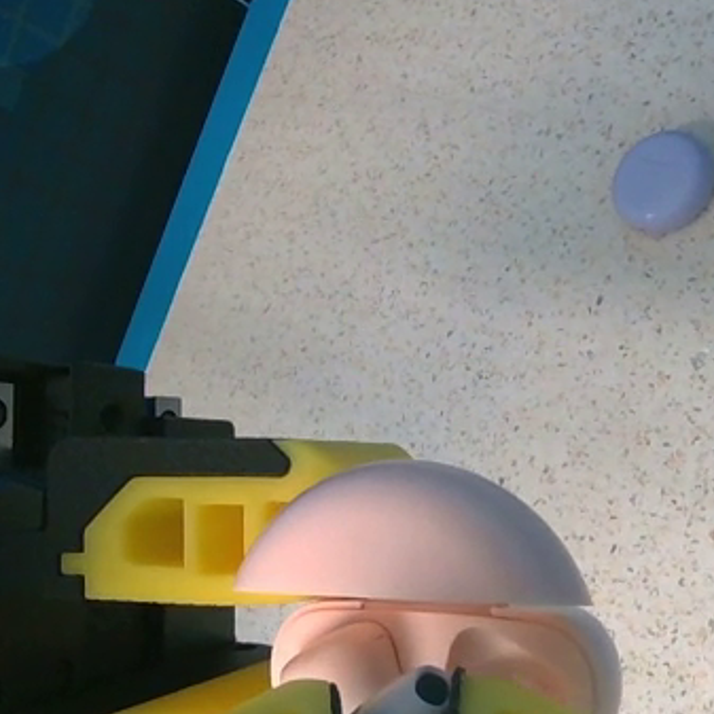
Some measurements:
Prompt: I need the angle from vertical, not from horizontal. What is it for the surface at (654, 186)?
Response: 86 degrees.

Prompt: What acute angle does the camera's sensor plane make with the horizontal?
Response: 48 degrees.

